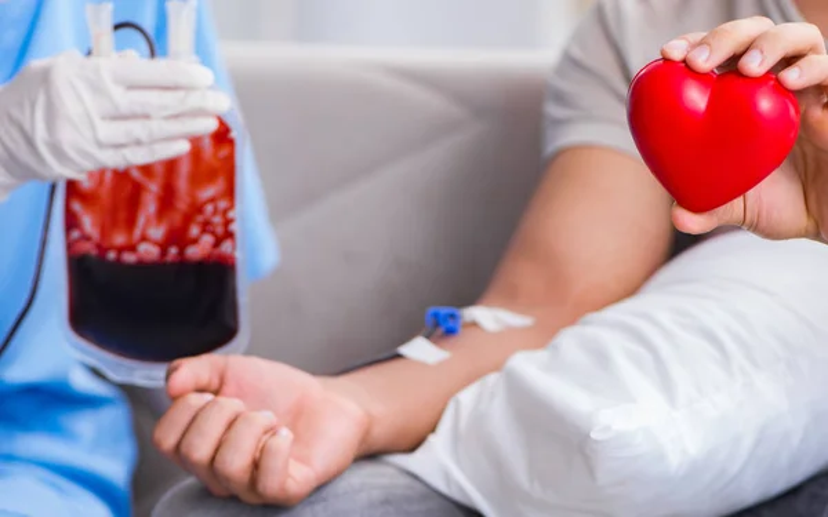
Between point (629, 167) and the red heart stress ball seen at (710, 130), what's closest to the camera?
the red heart stress ball seen at (710, 130)
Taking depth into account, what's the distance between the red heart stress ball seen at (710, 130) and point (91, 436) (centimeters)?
approximately 42.4 centimeters
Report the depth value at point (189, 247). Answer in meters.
approximately 1.022 meters
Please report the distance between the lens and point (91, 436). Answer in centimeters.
approximately 99.9 centimeters
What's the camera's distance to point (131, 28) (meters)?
approximately 1.035 meters
